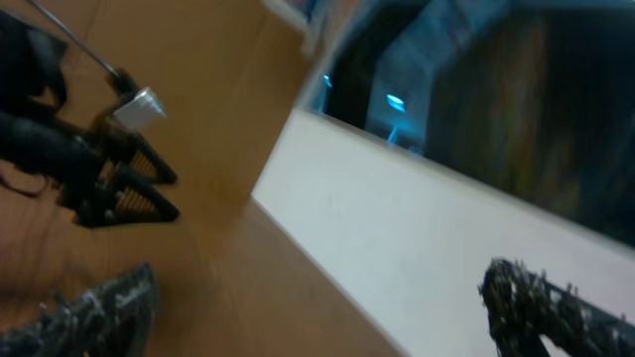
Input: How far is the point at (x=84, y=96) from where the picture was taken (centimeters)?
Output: approximately 78.2 cm
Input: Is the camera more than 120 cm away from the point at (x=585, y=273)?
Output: no
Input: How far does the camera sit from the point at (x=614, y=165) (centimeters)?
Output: approximately 57.3 cm
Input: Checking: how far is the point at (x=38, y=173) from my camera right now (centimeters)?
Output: approximately 29.0 cm
